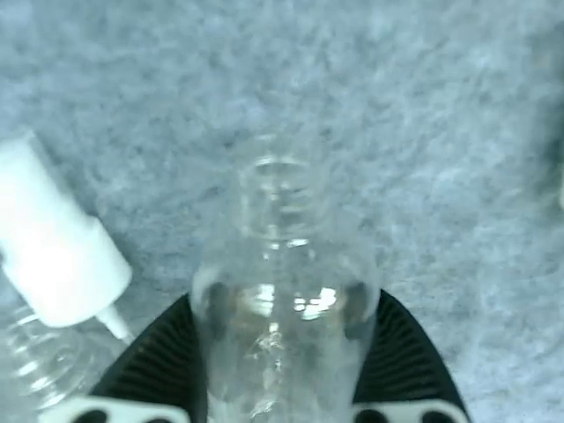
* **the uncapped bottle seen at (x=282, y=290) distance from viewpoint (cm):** 10
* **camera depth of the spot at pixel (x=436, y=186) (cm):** 9
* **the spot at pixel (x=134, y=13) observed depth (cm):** 7
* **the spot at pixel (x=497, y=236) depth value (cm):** 10
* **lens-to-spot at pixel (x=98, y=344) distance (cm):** 11
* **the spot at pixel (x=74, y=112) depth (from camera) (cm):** 8
